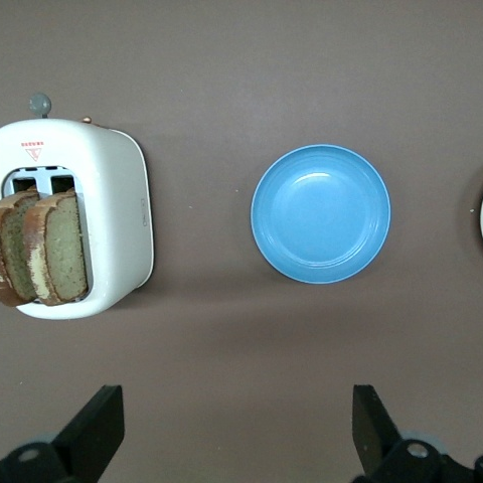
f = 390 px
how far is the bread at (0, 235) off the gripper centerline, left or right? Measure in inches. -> left: 9.1
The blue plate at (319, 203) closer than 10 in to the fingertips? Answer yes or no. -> no
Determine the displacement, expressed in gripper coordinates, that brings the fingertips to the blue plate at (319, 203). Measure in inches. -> right: 3.6, up: 3.4 and forward: 16.3
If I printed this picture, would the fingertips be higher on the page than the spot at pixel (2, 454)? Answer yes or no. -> yes
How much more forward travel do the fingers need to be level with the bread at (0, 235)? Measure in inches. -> 7.7
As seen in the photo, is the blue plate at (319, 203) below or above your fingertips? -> above
